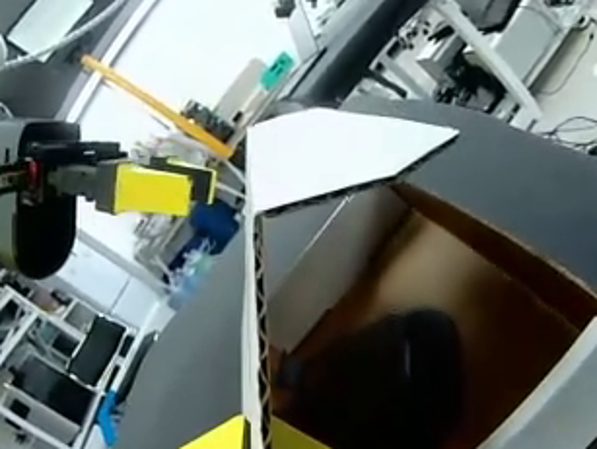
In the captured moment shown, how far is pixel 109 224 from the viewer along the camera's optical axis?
4763 millimetres

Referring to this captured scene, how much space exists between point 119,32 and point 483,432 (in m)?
5.08

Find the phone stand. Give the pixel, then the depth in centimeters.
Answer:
[382,378], 18.6 centimeters

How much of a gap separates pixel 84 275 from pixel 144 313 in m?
0.79

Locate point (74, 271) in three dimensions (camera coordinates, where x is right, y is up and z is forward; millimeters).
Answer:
(-2350, -452, 3860)

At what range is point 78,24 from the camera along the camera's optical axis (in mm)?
1110

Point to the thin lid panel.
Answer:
(323,154)

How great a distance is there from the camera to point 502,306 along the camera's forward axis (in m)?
0.15

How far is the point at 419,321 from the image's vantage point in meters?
0.19

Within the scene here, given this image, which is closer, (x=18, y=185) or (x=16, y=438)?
(x=18, y=185)

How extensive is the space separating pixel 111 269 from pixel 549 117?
14.465 feet

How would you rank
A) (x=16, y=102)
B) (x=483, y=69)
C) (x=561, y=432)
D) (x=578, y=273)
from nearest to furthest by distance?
(x=561, y=432), (x=578, y=273), (x=483, y=69), (x=16, y=102)

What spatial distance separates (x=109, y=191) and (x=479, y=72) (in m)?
1.90

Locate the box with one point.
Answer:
[518,436]

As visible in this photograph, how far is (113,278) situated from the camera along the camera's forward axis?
13.859 ft

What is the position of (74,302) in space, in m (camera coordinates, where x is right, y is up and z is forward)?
(-2.221, -0.740, 3.608)

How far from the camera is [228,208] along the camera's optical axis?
4710mm

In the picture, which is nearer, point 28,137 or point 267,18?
point 28,137

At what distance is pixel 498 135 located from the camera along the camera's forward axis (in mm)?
229

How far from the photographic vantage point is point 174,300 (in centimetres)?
356.1
